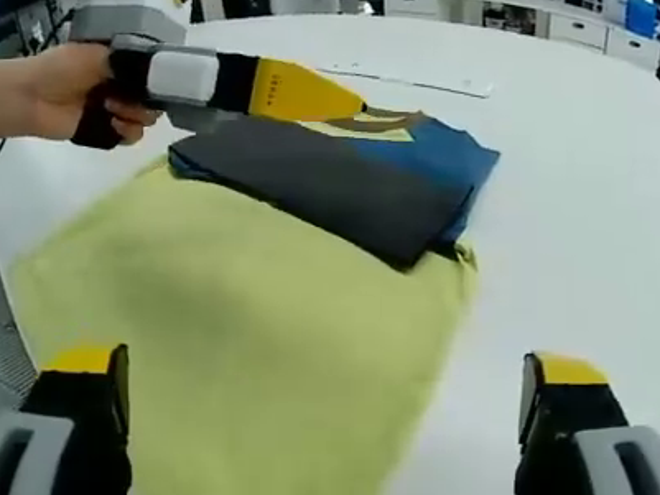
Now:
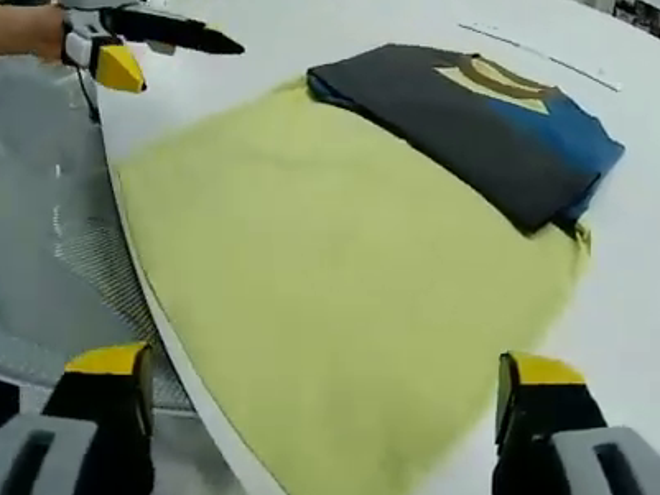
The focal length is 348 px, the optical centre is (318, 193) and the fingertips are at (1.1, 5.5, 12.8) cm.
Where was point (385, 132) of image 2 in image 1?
[247, 197]
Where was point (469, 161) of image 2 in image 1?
[332, 209]
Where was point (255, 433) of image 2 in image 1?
out of view
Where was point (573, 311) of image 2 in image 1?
[468, 335]
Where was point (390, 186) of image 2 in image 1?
[256, 253]
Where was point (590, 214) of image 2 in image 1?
[469, 231]
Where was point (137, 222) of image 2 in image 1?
[32, 326]
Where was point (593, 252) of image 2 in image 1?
[479, 269]
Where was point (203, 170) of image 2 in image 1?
[81, 265]
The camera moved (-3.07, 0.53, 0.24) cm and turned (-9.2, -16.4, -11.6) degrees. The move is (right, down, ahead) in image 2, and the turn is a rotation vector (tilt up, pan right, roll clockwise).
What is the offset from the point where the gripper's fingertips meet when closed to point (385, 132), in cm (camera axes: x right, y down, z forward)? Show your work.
Same point in image 1: (247, 197)
Lens distortion: too large to triangulate
Depth by eye ≈ 30.6 cm
Right of the camera ≈ 6.1 cm
Down from the camera ≈ -5.5 cm
From the fingertips = (right, down, depth) - fingertips = (6.1, -5.5, 30.6) - (1.1, 5.5, 12.8) = (5.0, -11.0, 17.8) cm
Would closing now pinch that exact spot? no
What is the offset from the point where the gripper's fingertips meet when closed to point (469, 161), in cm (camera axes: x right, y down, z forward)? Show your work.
Same point in image 1: (332, 209)
Lens distortion: too large to triangulate
Depth by eye ≈ 25.8 cm
Right of the camera ≈ 12.1 cm
Down from the camera ≈ -2.5 cm
From the fingertips = (right, down, depth) - fingertips = (12.1, -2.5, 25.8) - (1.1, 5.5, 12.8) = (11.0, -8.0, 13.0) cm
Would closing now pinch that exact spot? no
